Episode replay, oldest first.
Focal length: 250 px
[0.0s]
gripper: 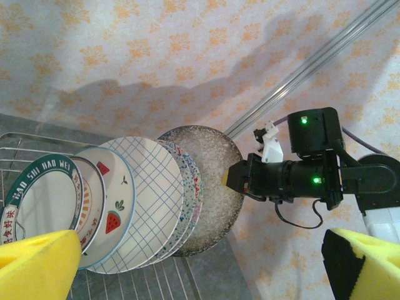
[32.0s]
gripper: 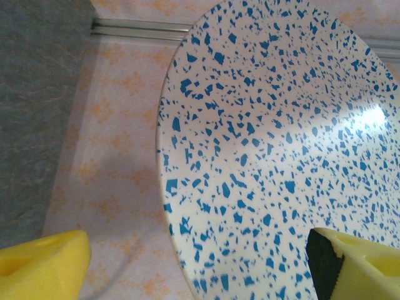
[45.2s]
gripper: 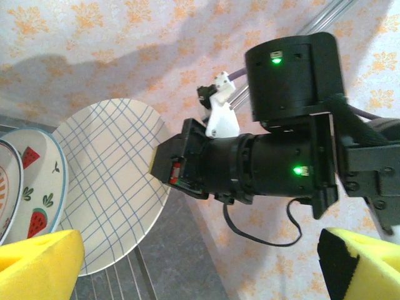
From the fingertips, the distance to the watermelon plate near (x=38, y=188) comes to 0.306 metres.
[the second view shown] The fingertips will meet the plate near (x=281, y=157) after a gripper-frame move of 0.044 metres to the right, 0.011 metres up and 0.049 metres forward.
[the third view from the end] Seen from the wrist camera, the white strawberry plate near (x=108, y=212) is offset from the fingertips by 0.151 metres to the left.
